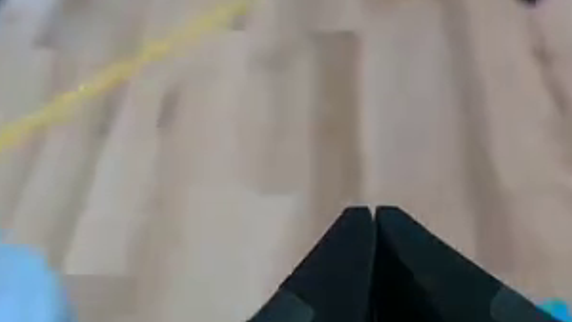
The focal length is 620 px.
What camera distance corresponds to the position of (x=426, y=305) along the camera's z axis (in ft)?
0.239

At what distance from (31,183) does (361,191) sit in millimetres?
216

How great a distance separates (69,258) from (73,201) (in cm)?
4.2

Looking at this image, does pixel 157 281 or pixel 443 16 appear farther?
pixel 443 16

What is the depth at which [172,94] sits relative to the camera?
1.505 feet

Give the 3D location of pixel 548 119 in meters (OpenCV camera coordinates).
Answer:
(0.178, -0.028, 0.409)

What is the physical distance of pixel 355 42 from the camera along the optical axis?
0.475m

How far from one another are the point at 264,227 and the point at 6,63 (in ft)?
0.872

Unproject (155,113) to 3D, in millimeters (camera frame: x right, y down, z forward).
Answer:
(-92, -34, 448)

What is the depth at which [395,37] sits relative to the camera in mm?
475

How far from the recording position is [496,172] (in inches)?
15.18

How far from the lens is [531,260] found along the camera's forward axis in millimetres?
347

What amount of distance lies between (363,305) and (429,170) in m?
0.333

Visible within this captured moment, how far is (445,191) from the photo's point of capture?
38.1 cm

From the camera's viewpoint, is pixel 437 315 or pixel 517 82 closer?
pixel 437 315

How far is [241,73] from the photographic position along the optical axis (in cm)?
46.5

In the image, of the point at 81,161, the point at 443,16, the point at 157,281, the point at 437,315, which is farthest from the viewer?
the point at 443,16

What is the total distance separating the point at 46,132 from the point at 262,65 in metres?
0.161

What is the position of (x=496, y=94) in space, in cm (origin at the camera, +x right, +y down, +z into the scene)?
(14.9, -4.7, 42.7)

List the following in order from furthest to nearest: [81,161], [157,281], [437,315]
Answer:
[81,161] > [157,281] > [437,315]

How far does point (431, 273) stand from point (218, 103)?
380 millimetres

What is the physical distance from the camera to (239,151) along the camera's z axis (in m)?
0.418

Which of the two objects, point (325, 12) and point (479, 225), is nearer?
point (479, 225)
